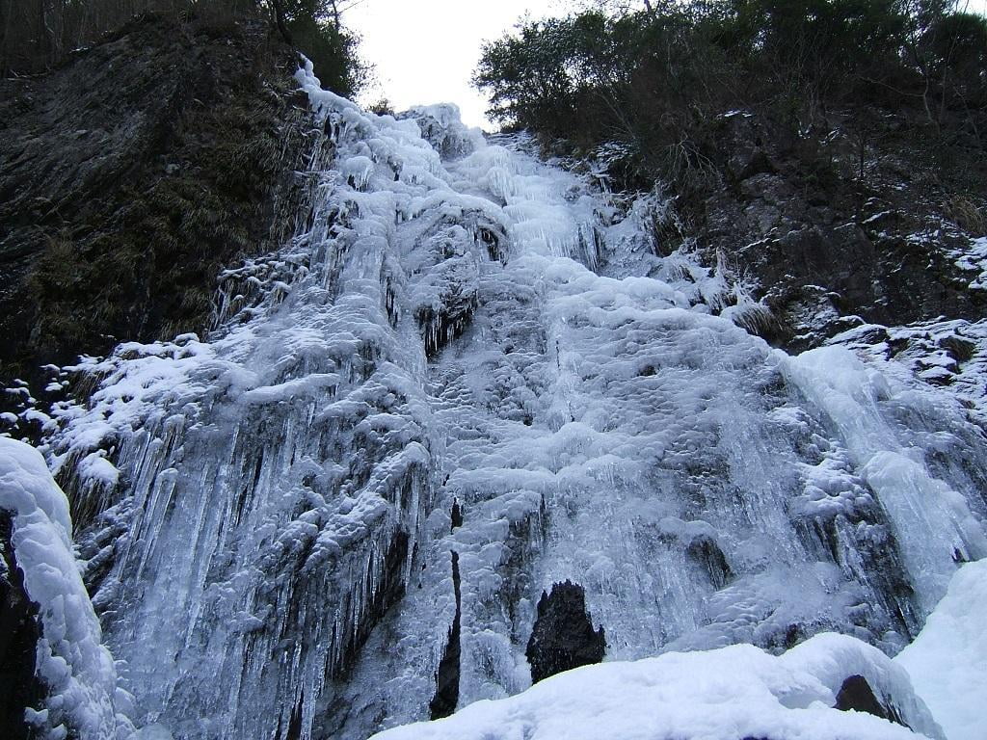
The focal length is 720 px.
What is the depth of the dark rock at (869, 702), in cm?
303.3
